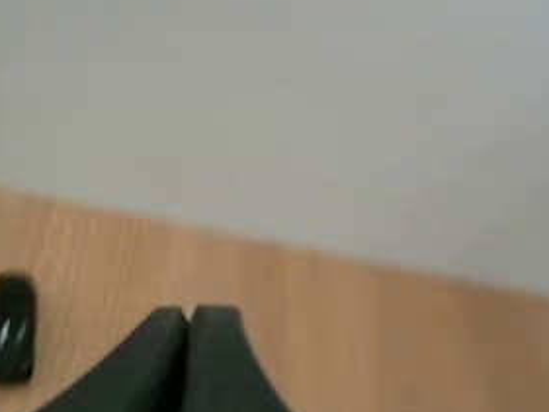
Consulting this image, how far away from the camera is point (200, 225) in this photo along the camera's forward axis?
54.1cm

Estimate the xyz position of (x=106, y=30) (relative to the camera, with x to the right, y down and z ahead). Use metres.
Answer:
(-0.100, -0.105, 0.445)

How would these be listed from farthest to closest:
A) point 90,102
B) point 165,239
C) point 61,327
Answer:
point 165,239, point 90,102, point 61,327

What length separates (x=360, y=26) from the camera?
0.44 meters

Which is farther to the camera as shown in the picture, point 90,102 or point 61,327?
point 90,102

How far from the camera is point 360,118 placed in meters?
0.48

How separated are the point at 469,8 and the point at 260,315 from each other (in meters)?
0.23

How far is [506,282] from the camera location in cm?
57.8

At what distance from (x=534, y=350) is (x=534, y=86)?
0.19 m

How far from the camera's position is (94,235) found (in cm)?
50.7

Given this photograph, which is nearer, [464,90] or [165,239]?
[464,90]

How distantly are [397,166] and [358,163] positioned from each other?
0.03 metres

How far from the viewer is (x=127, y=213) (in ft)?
1.75

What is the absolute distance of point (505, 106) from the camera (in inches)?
18.94

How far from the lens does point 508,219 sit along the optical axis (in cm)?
54.0

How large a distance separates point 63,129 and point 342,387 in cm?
23.9

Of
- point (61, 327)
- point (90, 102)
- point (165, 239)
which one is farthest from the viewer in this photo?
point (165, 239)

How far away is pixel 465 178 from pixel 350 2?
6.13 inches

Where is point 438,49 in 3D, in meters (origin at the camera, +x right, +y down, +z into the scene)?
(0.100, -0.096, 0.454)

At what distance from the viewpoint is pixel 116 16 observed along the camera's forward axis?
0.44 m

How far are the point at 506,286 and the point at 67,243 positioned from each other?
32.3 centimetres

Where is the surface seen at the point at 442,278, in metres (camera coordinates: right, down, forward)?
(0.125, 0.053, 0.569)
